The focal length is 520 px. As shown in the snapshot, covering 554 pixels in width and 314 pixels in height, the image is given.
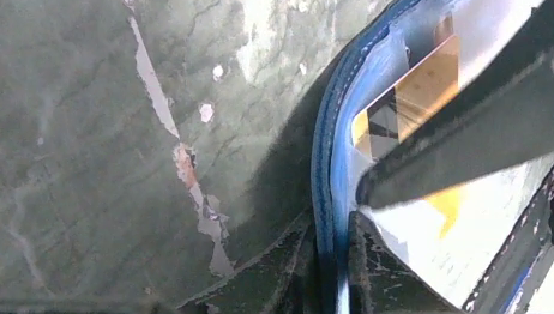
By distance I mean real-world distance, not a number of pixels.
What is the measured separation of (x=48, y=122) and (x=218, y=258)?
0.053 metres

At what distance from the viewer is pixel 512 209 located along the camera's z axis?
1.005 feet

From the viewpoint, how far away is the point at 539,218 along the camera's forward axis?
1.189ft

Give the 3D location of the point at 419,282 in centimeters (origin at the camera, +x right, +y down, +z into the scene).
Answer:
(2.5, 2.2, 8.9)

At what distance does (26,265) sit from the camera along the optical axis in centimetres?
9.6

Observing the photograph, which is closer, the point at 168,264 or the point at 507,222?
the point at 168,264

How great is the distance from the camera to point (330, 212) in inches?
5.07

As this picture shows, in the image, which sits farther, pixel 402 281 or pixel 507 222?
pixel 507 222

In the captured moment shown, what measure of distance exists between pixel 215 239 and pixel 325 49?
56 mm

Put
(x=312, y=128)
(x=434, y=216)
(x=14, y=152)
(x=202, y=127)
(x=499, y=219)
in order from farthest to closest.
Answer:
(x=499, y=219) > (x=434, y=216) > (x=312, y=128) > (x=202, y=127) > (x=14, y=152)

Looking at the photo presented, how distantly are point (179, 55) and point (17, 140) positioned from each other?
0.032 m

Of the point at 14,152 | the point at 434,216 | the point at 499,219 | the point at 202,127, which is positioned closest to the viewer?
the point at 14,152

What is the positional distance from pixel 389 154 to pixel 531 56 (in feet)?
0.125

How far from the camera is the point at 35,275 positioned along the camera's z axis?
0.318 ft

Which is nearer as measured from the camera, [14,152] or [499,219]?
[14,152]

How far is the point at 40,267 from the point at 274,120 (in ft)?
0.194

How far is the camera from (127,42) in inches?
3.83

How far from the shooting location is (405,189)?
124 millimetres

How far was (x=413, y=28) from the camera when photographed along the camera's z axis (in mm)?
152

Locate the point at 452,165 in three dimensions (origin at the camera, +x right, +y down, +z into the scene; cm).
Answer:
(4.3, 0.2, 12.3)

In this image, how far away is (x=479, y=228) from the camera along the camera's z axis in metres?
0.268

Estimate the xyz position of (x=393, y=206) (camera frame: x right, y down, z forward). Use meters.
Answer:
(0.030, 0.013, 0.128)
